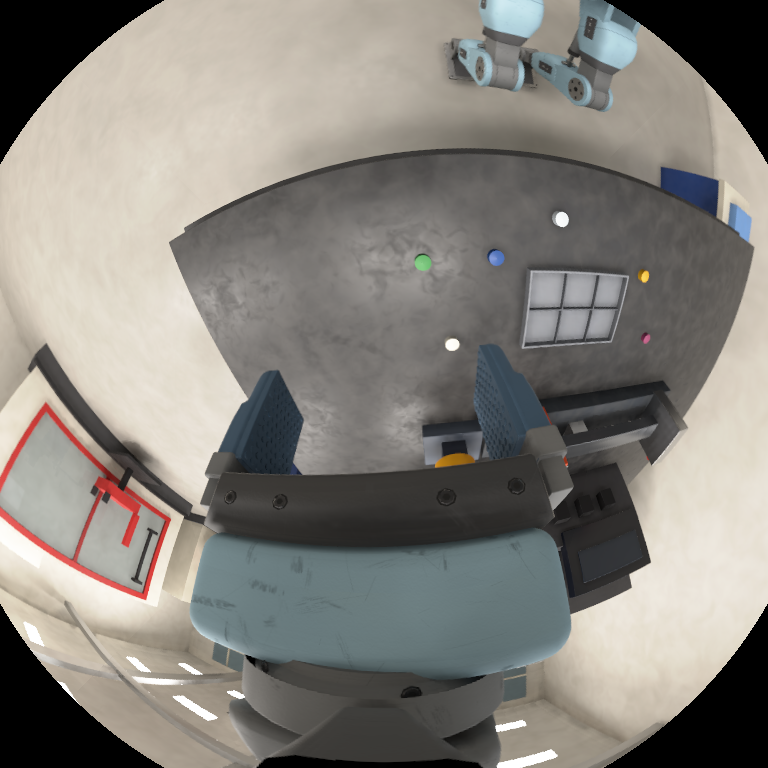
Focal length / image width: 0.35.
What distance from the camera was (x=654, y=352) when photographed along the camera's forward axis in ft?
1.479

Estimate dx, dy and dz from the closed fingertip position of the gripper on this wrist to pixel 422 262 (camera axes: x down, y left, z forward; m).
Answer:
(-0.188, -0.061, 0.247)

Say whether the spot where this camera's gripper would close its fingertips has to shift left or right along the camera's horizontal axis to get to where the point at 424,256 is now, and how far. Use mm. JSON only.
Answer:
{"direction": "right", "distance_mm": 64}

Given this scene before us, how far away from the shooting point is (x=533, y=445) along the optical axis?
7.0 centimetres

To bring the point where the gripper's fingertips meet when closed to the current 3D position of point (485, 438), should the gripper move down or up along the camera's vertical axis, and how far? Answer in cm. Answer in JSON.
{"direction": "down", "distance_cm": 2.4}

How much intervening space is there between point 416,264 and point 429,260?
2.1cm

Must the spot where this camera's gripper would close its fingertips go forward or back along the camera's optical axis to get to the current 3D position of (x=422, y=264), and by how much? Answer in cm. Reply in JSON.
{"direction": "forward", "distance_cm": 25.0}

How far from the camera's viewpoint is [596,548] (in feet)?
1.918

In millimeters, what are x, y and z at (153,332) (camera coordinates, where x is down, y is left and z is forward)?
(-404, 1810, 1516)

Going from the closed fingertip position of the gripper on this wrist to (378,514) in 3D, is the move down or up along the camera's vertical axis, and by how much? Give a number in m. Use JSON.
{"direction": "down", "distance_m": 0.029}

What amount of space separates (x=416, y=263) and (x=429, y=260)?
0.021m

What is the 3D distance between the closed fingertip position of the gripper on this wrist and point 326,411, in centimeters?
52.6

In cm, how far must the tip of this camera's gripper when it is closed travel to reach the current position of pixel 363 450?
63.8

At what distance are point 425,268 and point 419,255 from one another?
0.90 inches

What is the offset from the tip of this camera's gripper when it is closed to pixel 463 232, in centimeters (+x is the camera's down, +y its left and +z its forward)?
(-23.5, -12.4, 22.2)

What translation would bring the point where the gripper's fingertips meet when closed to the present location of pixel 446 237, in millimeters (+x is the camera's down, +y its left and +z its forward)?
(-227, -98, 230)

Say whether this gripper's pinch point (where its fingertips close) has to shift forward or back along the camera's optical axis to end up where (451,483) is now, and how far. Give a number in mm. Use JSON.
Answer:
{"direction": "back", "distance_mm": 71}

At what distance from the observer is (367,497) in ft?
0.202

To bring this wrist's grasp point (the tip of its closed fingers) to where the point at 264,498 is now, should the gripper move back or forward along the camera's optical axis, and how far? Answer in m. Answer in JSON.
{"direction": "back", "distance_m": 0.067}

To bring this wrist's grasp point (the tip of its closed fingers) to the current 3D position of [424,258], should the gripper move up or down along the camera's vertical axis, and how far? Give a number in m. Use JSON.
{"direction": "up", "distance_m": 0.194}
